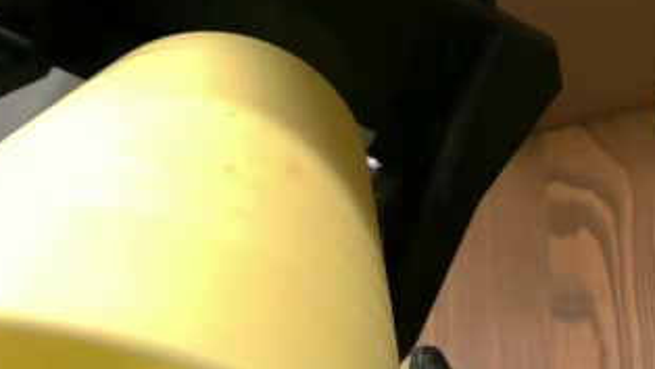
(1) Which is closest to the camera between the spot at (589,53) and the spot at (130,247)? Use a full sentence.
Solution: Of the spot at (589,53) and the spot at (130,247), the camera is closer to the spot at (130,247).
(2) Does the spot at (240,328) sit beyond the 3 cm mark from the camera?
Solution: Yes
(3) what's the real distance the spot at (320,334) to the spot at (130,247)
Use a full sentence.
Solution: The direct distance between the spot at (320,334) and the spot at (130,247) works out to 2.0 cm.
(4) Could you tell me how far apart the spot at (240,328) and the spot at (591,46) really are? Use a full sentence.
Solution: The distance of the spot at (240,328) from the spot at (591,46) is about 85.5 cm.
(5) Can you tell if the spot at (320,334) is more than 13 cm away from the camera?
Solution: No
